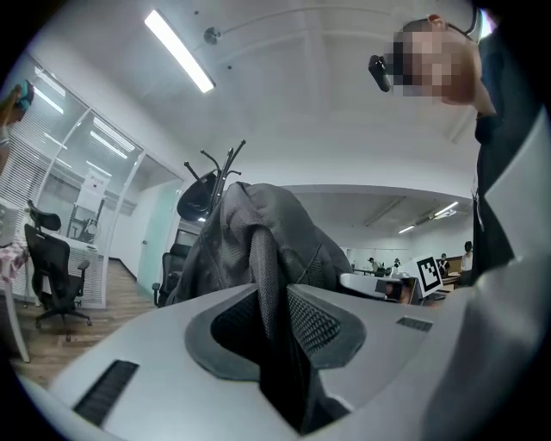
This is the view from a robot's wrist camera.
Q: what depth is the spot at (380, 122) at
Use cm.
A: 159.3 cm
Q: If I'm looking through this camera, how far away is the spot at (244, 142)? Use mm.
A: 559 mm
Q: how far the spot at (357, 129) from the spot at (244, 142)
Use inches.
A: 91.2 in
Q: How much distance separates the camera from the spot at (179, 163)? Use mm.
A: 2018 mm
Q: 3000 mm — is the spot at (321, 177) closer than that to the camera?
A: yes
